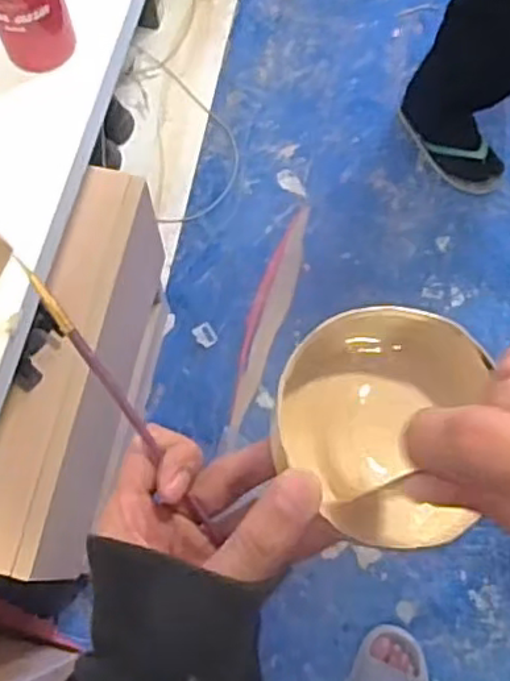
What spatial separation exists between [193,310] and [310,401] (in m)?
1.29

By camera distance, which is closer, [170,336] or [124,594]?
[124,594]

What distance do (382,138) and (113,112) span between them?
23.28 inches

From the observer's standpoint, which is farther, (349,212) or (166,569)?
(349,212)

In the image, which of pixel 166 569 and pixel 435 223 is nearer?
pixel 166 569

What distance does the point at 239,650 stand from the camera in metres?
0.28

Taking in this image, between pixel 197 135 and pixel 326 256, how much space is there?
394 millimetres

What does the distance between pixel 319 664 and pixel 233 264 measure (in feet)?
2.51

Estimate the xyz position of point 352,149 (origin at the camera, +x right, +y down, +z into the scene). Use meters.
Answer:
(0.215, -0.422, 1.664)

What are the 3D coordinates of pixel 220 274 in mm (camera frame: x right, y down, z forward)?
(-72, -141, 1604)

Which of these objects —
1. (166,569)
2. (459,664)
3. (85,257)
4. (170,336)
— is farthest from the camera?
(170,336)

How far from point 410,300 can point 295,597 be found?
60.5 centimetres

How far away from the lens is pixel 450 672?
1.36 m

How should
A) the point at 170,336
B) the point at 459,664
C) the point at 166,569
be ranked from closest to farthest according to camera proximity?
the point at 166,569, the point at 459,664, the point at 170,336

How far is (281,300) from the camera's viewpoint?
5.229 feet

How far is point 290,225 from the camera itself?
1625mm

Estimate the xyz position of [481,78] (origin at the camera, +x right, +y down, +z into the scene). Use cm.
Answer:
(42.3, -49.0, 141.0)

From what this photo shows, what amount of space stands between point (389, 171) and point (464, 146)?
0.17 meters

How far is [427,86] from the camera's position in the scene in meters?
1.52

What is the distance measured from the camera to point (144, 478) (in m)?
0.31

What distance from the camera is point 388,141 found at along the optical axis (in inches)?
65.71

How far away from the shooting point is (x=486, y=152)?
1604 millimetres

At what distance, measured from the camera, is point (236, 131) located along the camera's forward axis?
5.464ft
